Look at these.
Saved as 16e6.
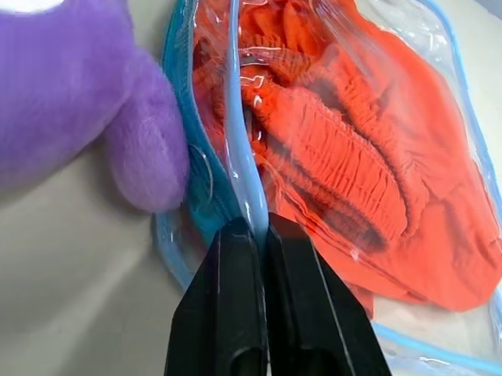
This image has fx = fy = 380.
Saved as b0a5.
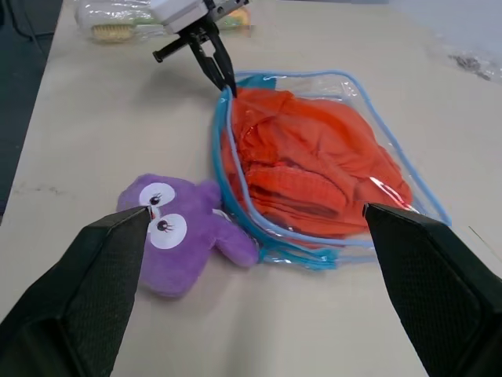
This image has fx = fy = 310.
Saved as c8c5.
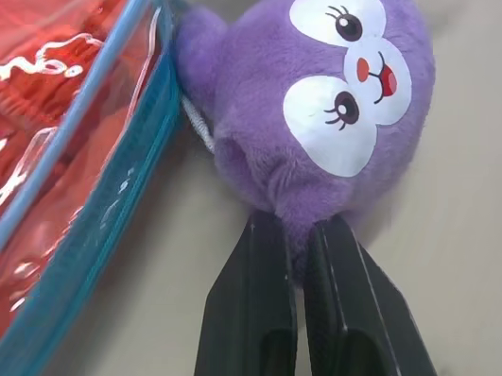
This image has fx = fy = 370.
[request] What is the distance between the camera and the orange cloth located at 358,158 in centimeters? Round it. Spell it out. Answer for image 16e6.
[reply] fourteen centimetres
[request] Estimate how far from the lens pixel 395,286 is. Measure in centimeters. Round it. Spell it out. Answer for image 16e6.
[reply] sixteen centimetres
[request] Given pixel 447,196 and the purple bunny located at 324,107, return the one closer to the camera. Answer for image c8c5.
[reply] the purple bunny located at 324,107
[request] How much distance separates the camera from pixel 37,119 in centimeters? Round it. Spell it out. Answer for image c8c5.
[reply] twelve centimetres
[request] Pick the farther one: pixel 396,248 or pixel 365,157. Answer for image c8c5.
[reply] pixel 396,248
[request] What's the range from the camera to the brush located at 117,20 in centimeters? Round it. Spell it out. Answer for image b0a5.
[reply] forty-three centimetres
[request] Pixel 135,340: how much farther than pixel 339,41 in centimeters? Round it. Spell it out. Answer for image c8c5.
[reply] four centimetres
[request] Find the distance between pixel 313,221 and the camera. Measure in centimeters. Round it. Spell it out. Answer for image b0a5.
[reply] twenty-five centimetres
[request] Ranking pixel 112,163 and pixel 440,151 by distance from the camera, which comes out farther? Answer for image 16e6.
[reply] pixel 440,151
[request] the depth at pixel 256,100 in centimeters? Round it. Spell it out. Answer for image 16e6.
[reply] thirteen centimetres
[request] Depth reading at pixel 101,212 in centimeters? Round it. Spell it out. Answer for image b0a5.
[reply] twenty-six centimetres
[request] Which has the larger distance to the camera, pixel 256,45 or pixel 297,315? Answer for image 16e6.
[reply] pixel 256,45
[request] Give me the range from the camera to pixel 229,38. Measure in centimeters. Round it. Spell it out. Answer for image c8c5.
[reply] twelve centimetres
